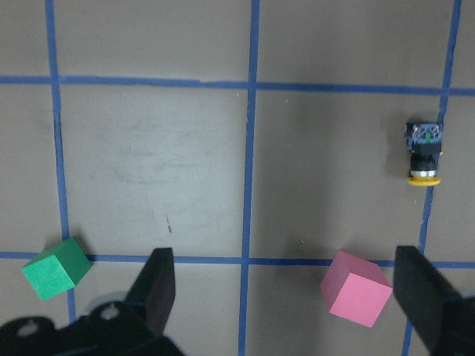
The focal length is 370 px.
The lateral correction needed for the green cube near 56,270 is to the left.
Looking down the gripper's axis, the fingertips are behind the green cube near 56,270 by 25 centimeters.
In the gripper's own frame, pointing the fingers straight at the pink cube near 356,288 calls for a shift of 10 centimeters to the right and 16 centimeters down.
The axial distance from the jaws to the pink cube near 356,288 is 26 centimeters.
